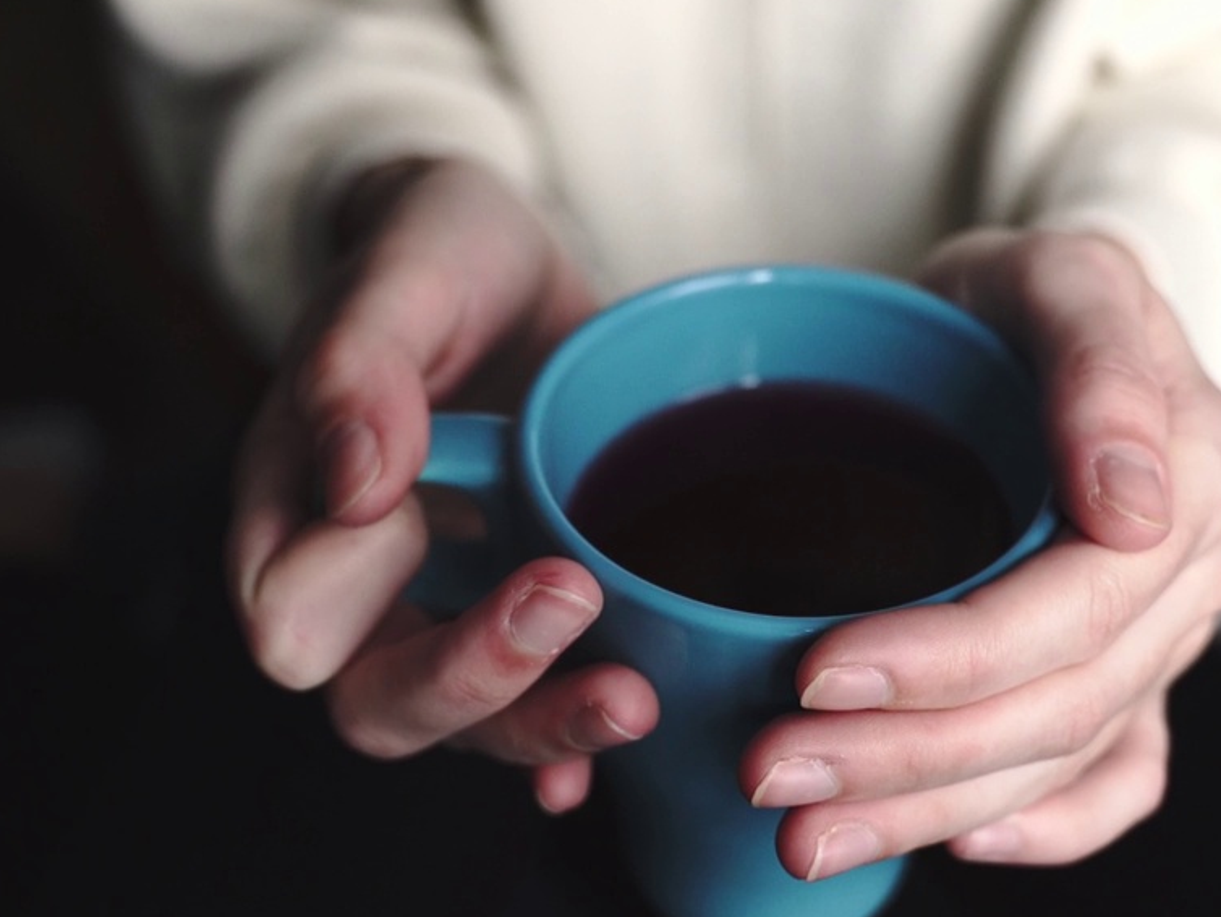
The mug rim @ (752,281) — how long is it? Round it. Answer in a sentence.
It's 8 cm long.

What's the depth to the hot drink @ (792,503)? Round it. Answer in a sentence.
It's 32 cm away.

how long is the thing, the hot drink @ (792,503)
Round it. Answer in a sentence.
My estimate is 7 cm.

